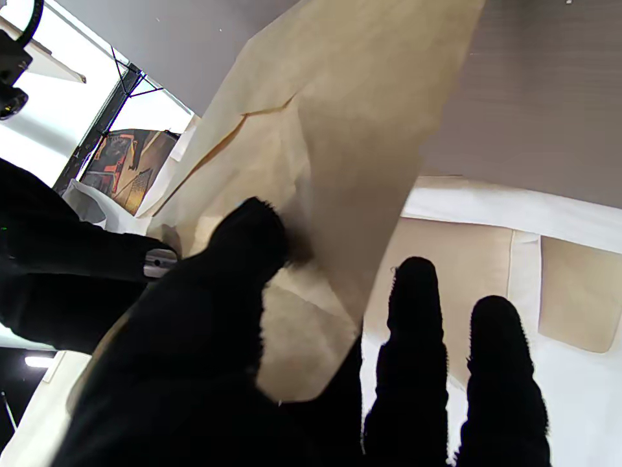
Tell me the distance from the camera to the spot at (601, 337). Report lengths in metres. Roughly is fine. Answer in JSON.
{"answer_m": 0.35}
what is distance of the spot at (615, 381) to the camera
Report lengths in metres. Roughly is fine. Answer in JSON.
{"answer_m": 0.33}
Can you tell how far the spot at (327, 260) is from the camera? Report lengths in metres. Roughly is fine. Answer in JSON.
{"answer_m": 0.12}
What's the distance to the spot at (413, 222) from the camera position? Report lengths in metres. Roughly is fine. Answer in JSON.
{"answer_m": 0.56}
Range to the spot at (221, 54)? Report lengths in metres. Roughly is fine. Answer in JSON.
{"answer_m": 0.60}
